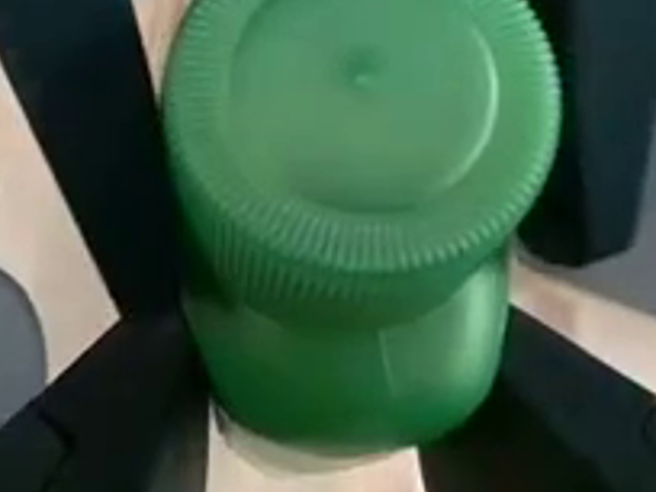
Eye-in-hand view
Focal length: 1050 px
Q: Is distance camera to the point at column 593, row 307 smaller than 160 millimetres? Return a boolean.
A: false
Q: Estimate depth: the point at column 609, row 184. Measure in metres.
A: Roughly 0.070 metres from the viewpoint.
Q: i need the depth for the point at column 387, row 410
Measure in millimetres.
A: Looks like 72 millimetres.
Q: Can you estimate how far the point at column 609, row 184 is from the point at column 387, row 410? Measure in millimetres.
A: It's about 21 millimetres.
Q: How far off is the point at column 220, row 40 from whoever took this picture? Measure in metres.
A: Maybe 0.059 metres.
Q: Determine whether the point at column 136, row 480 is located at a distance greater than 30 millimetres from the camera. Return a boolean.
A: true
